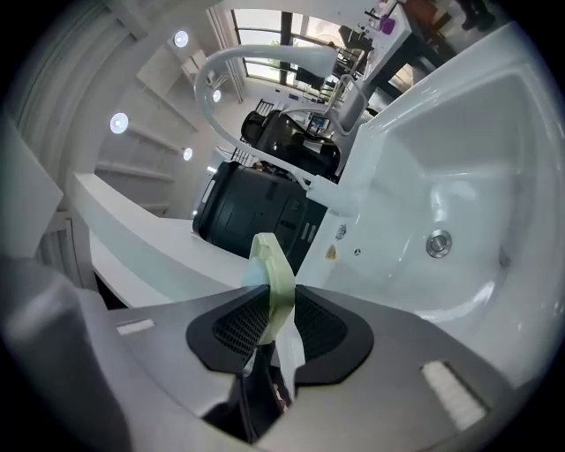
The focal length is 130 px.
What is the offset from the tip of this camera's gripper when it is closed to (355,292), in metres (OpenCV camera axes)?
(0.176, 0.112, 0.162)

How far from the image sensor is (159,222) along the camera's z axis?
56.3cm

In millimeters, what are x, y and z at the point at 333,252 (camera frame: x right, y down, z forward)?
(119, 71, 301)

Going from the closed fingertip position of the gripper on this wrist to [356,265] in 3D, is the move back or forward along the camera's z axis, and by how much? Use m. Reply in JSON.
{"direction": "forward", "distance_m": 0.161}

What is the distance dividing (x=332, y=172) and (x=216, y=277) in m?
1.121

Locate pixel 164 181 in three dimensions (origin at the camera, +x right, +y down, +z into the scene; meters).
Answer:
(-4.973, -1.714, 4.413)

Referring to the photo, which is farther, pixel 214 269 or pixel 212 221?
pixel 212 221

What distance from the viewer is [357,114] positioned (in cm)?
73.0

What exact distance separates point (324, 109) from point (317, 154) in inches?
13.92

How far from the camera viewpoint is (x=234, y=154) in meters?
4.822

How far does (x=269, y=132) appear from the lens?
92.9cm

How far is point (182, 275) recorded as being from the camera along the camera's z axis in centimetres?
39.2

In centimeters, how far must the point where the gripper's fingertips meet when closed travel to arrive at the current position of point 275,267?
1.6

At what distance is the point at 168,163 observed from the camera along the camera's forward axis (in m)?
4.184

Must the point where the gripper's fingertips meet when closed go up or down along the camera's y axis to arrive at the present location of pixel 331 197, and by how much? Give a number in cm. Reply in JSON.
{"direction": "up", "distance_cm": 10.5}

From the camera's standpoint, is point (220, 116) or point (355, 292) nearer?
point (355, 292)

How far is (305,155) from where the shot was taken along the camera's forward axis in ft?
3.372

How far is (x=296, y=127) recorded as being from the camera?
997 mm

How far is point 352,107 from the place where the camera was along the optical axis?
703 millimetres

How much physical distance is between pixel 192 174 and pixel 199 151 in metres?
1.031

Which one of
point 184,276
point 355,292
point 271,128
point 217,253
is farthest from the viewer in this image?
point 271,128

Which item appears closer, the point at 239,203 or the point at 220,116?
the point at 239,203

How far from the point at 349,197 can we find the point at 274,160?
0.576 feet

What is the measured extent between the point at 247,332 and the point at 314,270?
0.945 ft

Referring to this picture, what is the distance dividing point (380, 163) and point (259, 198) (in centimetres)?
58.3

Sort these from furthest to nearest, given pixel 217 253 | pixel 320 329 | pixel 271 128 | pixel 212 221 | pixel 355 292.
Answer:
pixel 271 128 → pixel 212 221 → pixel 217 253 → pixel 355 292 → pixel 320 329

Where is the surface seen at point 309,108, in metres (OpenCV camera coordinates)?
(0.195, -0.837, 0.796)
